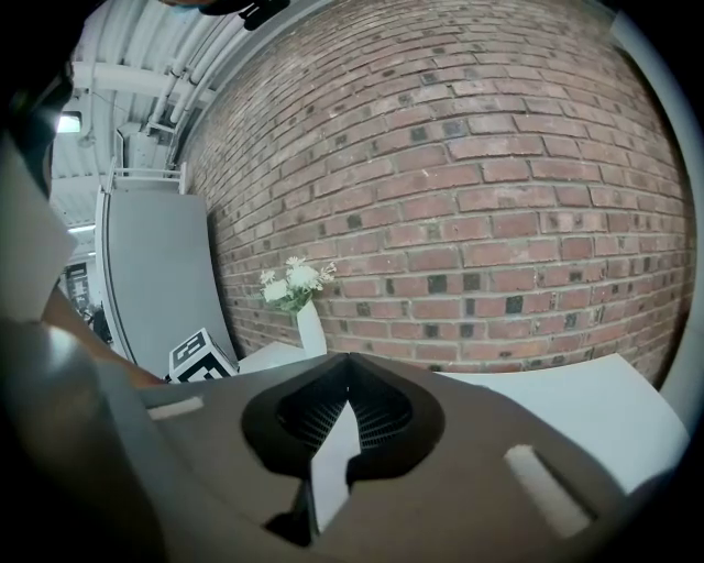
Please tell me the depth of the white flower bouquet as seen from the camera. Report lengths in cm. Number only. 38.9
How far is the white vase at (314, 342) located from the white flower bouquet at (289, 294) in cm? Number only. 18.9
